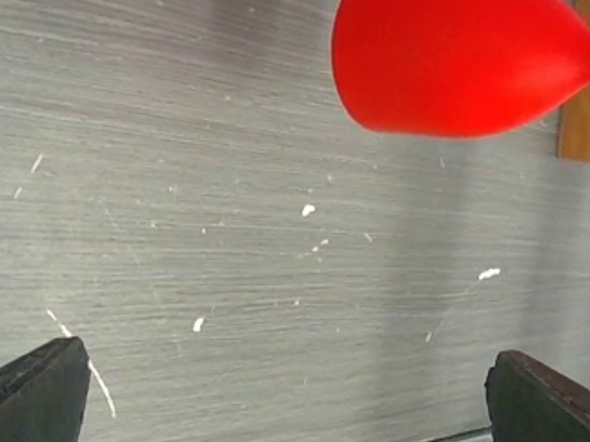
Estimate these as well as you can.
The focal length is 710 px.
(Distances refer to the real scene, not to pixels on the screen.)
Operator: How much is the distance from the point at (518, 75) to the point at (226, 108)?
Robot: Measured point to point, the point at (518, 75) and the point at (226, 108) are 184 millimetres apart.
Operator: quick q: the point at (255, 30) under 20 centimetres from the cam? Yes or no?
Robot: No
